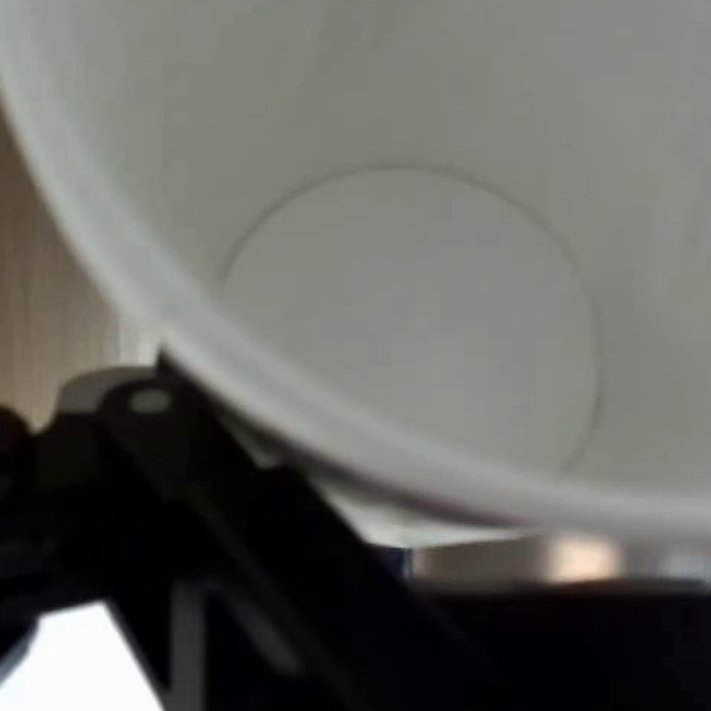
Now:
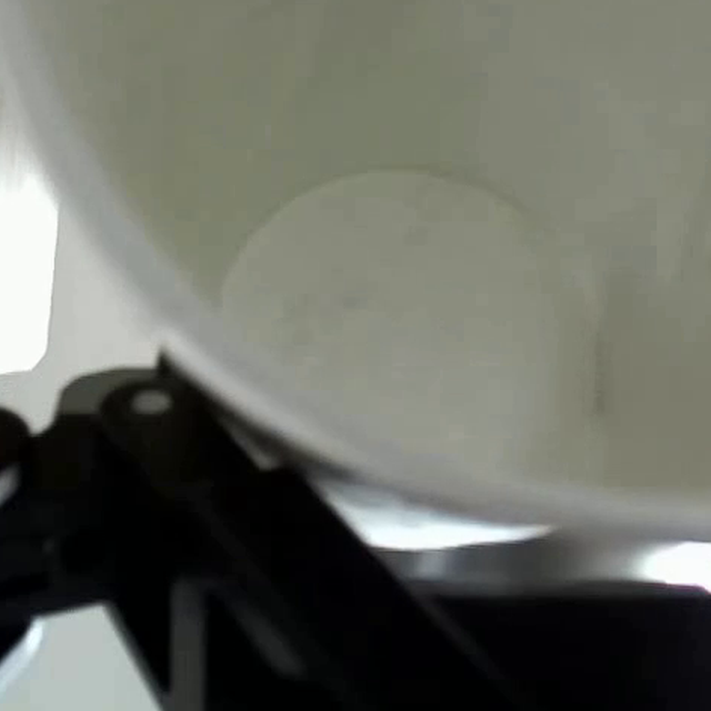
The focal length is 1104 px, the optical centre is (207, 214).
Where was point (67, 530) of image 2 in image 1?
on the gripper
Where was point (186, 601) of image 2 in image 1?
on the gripper
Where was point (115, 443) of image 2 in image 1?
on the gripper
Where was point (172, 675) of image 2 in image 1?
on the gripper
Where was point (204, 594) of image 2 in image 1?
on the gripper
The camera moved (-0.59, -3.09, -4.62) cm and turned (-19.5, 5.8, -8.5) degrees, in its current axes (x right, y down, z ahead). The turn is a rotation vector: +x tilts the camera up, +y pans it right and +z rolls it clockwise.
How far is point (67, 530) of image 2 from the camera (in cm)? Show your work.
Same point in image 1: it moves with the camera, so can't triangulate
Depth by eye: about 11.6 cm
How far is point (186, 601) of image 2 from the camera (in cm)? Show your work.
Same point in image 1: it moves with the camera, so can't triangulate
Depth by eye: about 10.3 cm
